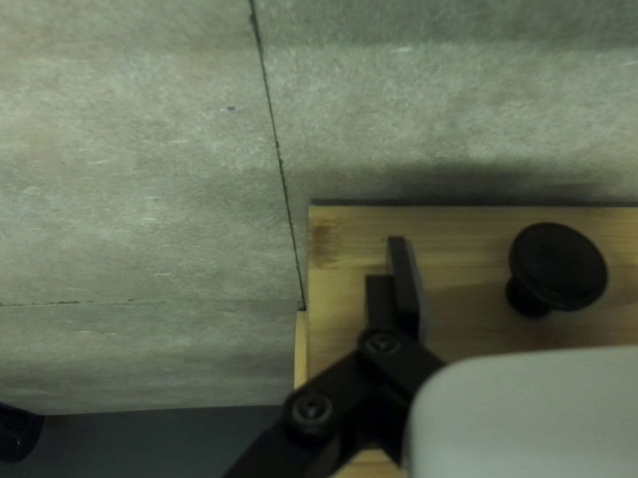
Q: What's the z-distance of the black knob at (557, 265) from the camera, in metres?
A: I'd estimate 0.155 m.
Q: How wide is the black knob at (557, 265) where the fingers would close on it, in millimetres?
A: It measures about 32 mm.
